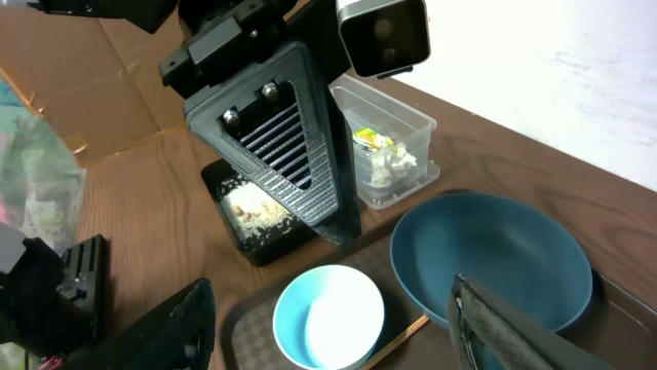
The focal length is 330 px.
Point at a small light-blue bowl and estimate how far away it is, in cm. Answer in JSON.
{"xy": [330, 313], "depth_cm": 40.0}
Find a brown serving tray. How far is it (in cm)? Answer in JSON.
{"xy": [612, 332], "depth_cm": 32.9}
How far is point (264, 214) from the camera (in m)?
0.564
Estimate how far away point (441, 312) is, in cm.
36.8
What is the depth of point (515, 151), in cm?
56.4
